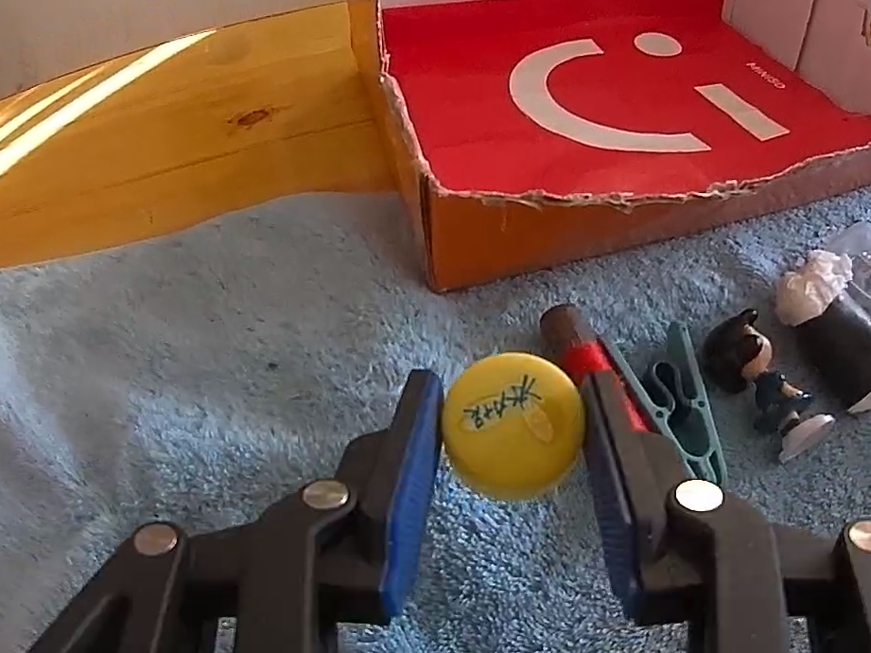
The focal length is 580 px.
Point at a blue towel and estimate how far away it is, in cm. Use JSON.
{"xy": [151, 342], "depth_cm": 17.7}
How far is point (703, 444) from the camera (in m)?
0.152
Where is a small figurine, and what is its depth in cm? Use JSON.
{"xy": [757, 369], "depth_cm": 17.0}
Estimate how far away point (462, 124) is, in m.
0.278
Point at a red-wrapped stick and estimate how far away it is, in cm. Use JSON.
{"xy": [575, 342], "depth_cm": 17.3}
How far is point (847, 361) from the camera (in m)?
0.165
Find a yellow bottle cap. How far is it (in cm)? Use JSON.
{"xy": [513, 425], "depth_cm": 10.8}
